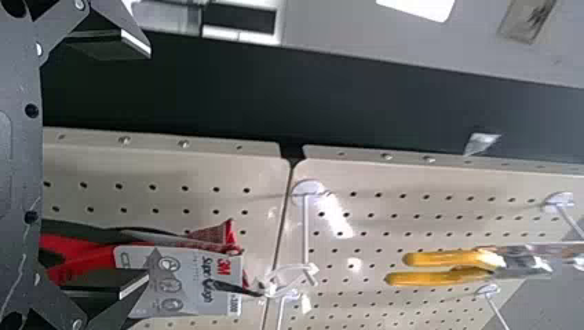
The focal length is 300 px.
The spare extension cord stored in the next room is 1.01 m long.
i need the depth for the spot at x=62, y=80
The spot at x=62, y=80 appears at a camera distance of 10.0 in.

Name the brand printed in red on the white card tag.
3M

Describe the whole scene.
A light-coloured board full of small holes has white hooks with items hanging from it. A red and grey item with a white card tag is on the left, near the dark gripper jaws, and a tool with yellow handles is on the right. A dark band and a grey surface run across the top.

Which object has the greater depth, the spot at x=412, y=248 or the spot at x=261, y=110?
In this photo, of the spot at x=412, y=248 and the spot at x=261, y=110, the more distant one is the spot at x=412, y=248.

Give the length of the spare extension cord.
The spare extension cord is 1.01 m long.

The red gloves at x=76, y=250 vs the spot at x=57, y=157, which is nearer the lens?
Of the two, the red gloves at x=76, y=250 and the spot at x=57, y=157, the one nearest the camera is the red gloves at x=76, y=250.

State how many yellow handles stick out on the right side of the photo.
Two handles

What's the depth to the spot at x=80, y=139?
From the viewpoint of this photo, the spot at x=80, y=139 is 10.1 in away.

